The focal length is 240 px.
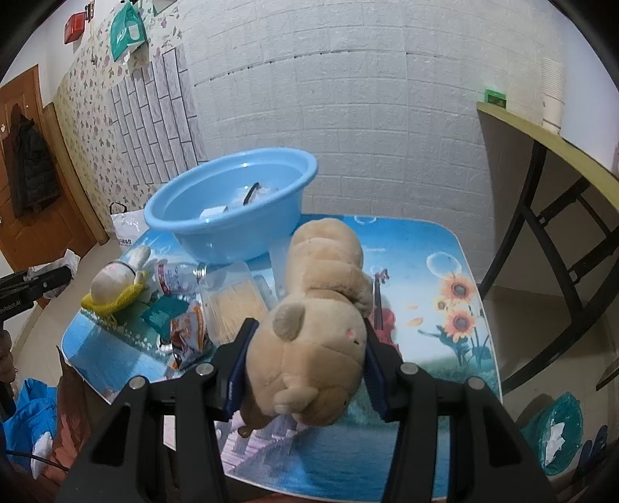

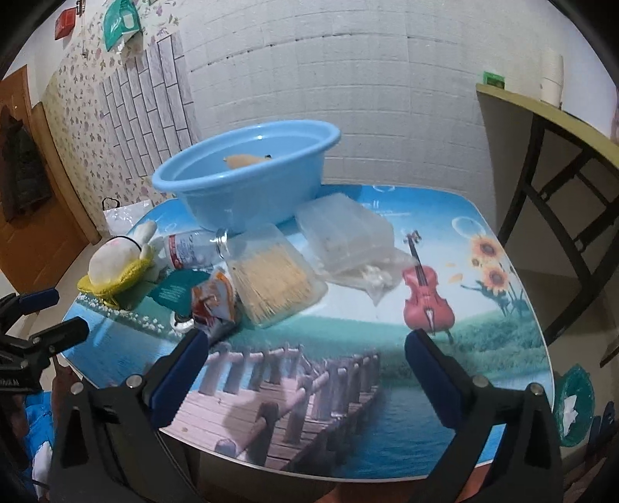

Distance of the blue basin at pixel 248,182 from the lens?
20.0 centimetres.
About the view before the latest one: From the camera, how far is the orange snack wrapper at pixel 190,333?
18.0 centimetres.
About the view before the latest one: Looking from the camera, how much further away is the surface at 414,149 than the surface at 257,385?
47.7 centimetres.
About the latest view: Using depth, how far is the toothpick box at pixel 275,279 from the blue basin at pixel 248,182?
8.9 centimetres.
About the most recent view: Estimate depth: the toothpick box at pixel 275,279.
19.9 centimetres.
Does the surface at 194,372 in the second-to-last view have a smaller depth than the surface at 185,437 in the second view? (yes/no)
Yes.
